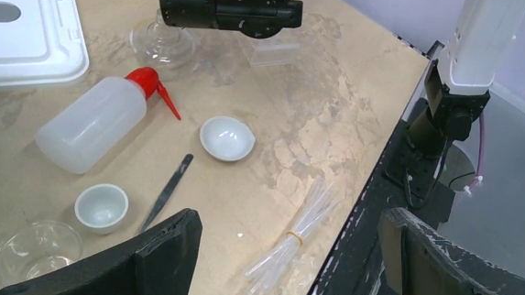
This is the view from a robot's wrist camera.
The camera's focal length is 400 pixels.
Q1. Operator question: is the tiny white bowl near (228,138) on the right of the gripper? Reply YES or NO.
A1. NO

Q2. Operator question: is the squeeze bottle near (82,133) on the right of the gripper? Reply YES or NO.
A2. NO

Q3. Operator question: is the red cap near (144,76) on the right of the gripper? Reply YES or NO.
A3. NO

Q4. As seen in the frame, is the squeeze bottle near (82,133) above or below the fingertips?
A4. above

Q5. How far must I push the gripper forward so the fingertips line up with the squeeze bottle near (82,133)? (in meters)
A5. 0.192 meters

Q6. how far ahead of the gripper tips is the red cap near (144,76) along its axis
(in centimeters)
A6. 29.2 centimeters

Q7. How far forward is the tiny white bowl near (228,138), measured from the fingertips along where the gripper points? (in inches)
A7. 10.2 inches

